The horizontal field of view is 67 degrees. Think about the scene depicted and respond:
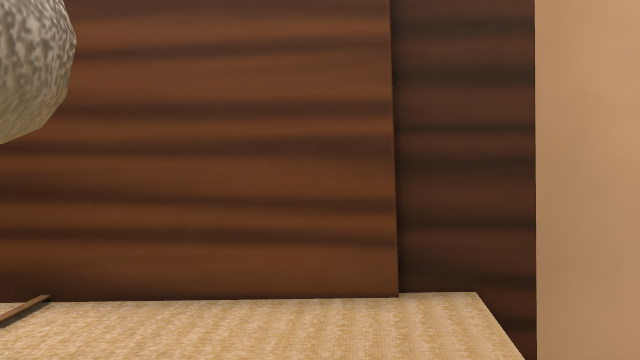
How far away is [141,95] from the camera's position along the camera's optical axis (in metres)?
0.49

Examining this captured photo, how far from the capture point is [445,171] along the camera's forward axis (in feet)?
1.59

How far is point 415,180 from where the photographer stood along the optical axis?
1.606ft

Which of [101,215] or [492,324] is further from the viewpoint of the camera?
[101,215]

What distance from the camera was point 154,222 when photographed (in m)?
0.50

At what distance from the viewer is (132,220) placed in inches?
19.87

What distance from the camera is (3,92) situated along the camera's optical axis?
0.22 meters

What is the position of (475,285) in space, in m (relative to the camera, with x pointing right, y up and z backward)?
(0.160, -0.108, -0.493)

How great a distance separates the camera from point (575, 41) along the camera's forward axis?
652 mm

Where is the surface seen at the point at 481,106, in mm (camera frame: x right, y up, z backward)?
(160, 73, -477)

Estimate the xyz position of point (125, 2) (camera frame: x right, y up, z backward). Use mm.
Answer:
(-196, 179, -485)

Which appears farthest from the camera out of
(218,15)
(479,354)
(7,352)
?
(218,15)

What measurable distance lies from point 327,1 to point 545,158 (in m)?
0.39

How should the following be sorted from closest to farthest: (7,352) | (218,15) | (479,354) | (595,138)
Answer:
(479,354) → (7,352) → (218,15) → (595,138)

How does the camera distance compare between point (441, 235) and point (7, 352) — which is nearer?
point (7, 352)

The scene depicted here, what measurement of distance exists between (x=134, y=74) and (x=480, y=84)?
0.35m

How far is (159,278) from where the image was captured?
508 millimetres

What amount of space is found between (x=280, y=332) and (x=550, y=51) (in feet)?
1.72

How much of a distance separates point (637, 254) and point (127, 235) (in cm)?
66.7

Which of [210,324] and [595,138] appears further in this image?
[595,138]

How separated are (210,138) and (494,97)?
0.29m

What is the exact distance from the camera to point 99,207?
19.95 inches

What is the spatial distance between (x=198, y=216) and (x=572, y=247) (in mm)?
516
